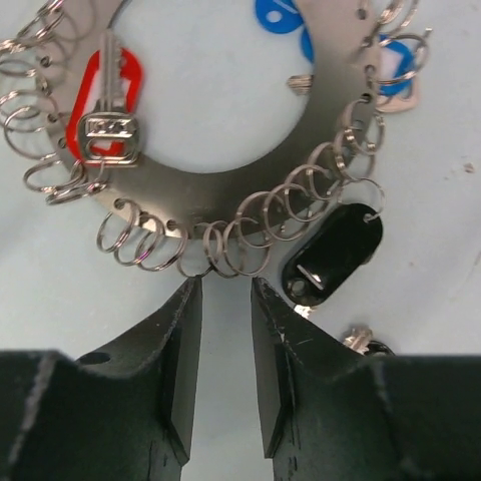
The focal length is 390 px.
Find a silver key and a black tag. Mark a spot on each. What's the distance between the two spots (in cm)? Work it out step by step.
Silver key: at (109, 122), depth ≈ 15.8 cm
Black tag: at (348, 239), depth ≈ 15.6 cm
Gap in the image plane ≈ 10.7 cm
Depth gap = 15.8 − 15.6 = 0.2 cm
Total distance = √(gap in the image plane² + depth gap²) = √(10.7² + 0.2²) = 10.7 cm
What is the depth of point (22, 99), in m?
0.163
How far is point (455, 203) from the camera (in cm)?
16.0
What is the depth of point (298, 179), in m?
0.159
